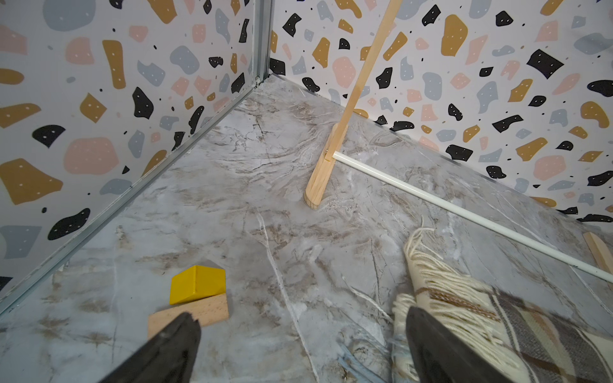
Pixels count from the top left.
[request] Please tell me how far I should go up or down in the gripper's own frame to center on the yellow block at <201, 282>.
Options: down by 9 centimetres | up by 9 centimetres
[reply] down by 9 centimetres
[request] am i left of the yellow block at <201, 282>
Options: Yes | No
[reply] No
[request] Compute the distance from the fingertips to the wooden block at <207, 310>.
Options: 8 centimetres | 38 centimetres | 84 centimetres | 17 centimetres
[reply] 17 centimetres
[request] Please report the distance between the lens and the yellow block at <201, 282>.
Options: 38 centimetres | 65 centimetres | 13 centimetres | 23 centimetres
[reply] 23 centimetres
